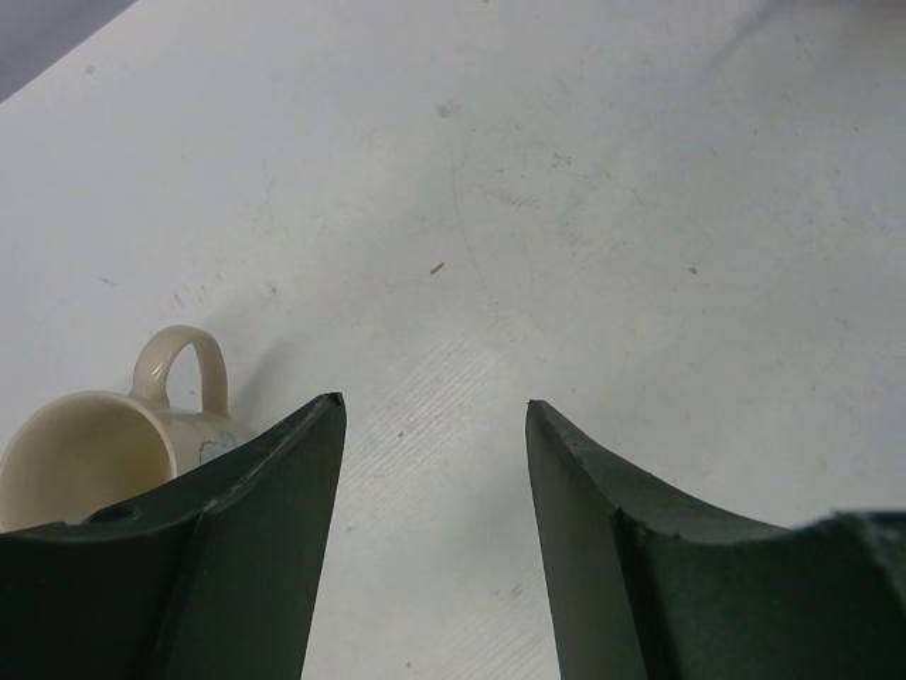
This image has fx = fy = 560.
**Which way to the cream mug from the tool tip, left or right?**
Left

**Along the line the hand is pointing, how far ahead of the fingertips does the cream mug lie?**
2.4 inches

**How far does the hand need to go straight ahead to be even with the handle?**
3.8 inches

